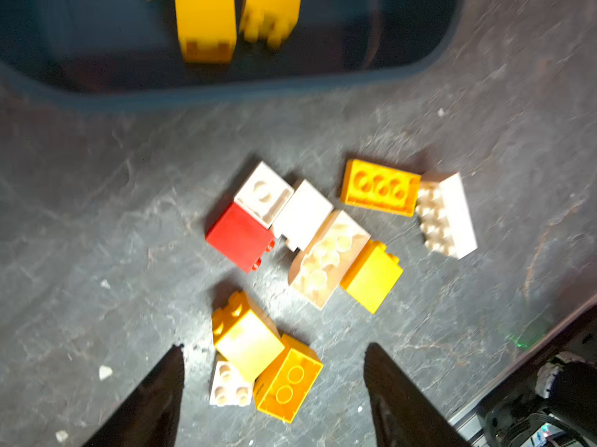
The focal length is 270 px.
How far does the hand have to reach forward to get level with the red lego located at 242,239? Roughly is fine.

About 10 cm along the axis.

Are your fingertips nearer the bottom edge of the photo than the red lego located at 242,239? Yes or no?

Yes.

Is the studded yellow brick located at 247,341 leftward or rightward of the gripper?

Left, as far as I can tell.

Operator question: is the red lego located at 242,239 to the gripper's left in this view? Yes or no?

Yes

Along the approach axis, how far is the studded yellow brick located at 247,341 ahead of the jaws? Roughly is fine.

The studded yellow brick located at 247,341 is 6 cm ahead.

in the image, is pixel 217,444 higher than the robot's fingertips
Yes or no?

No.

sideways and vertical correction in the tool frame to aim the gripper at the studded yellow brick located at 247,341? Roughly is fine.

In the gripper's frame, pointing the fingers straight at the studded yellow brick located at 247,341 calls for a shift of 2 cm left and 7 cm down.

